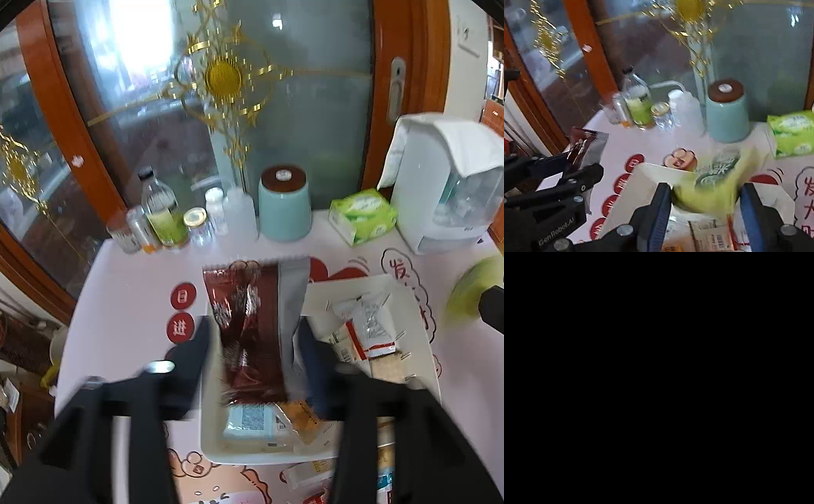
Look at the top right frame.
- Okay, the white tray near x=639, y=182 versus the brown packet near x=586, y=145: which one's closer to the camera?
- That would be the brown packet.
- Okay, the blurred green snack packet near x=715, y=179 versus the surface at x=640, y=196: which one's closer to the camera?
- That would be the blurred green snack packet near x=715, y=179.
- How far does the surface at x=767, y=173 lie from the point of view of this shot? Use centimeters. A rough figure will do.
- 43 centimeters or so.
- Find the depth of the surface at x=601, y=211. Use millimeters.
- About 489 millimeters from the camera.
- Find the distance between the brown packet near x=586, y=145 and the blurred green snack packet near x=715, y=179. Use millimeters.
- Just about 136 millimeters.
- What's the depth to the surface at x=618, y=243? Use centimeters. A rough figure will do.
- 7 centimeters from the camera.
